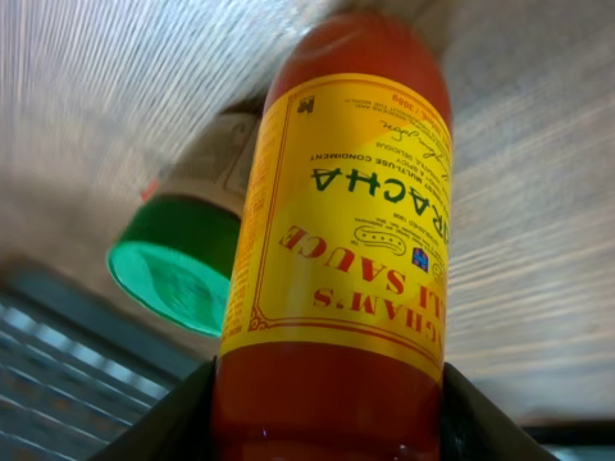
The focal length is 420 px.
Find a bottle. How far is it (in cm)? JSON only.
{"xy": [329, 372], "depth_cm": 6.9}
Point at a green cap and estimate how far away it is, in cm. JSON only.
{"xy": [171, 258], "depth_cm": 14.4}
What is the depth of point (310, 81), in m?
0.101
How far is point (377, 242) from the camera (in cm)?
8.0
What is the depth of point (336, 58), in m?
0.103
